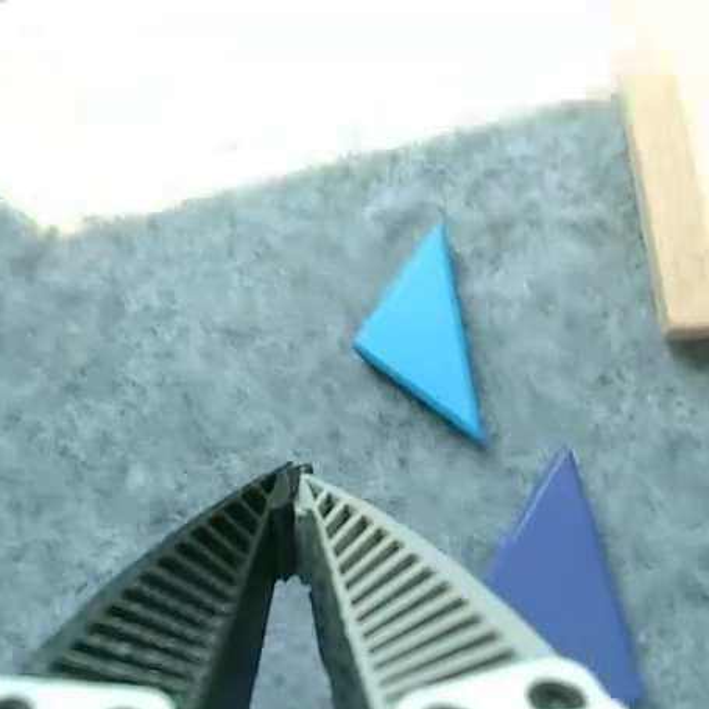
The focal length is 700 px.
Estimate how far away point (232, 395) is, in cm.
16.8
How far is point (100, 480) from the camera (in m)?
0.17
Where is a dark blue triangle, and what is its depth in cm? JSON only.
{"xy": [563, 582], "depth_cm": 13.4}
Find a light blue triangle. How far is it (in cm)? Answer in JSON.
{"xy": [429, 334], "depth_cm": 14.9}
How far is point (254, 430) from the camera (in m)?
0.17
